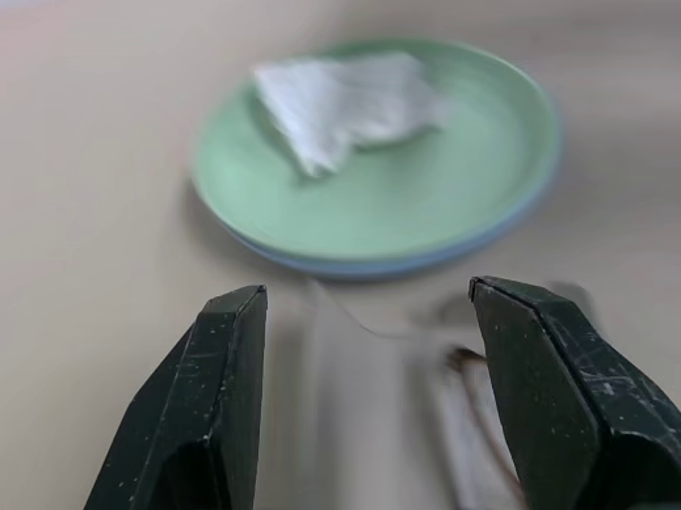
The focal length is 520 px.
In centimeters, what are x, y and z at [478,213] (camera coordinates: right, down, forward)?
(6.4, -2.0, 24.5)

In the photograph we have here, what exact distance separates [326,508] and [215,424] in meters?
0.131

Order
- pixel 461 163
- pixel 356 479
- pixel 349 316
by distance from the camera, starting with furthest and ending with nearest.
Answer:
pixel 461 163
pixel 349 316
pixel 356 479

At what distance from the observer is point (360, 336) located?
0.699ft

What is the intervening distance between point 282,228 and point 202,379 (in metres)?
0.189

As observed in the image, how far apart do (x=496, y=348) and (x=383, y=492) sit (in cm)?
10.4

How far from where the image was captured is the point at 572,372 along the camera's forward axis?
7.0 centimetres

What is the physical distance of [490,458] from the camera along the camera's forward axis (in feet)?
0.592

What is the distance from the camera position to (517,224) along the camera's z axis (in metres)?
0.244

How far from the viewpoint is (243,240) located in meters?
0.241

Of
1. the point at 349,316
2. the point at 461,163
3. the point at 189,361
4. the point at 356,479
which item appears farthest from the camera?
the point at 461,163

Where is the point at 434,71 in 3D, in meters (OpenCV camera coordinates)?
(0.056, -0.110, 0.309)

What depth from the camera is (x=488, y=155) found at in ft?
0.883

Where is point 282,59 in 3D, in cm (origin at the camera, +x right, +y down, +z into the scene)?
(-4.2, -14.3, 37.2)

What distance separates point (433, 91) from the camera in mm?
302

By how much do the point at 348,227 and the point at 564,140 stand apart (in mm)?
126

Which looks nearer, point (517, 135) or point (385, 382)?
point (385, 382)

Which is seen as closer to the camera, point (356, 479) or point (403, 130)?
point (356, 479)

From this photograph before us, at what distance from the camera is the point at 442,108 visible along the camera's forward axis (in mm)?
294

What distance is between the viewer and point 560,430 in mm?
71

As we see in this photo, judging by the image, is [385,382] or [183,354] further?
[385,382]

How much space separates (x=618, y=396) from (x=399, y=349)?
14.4 cm
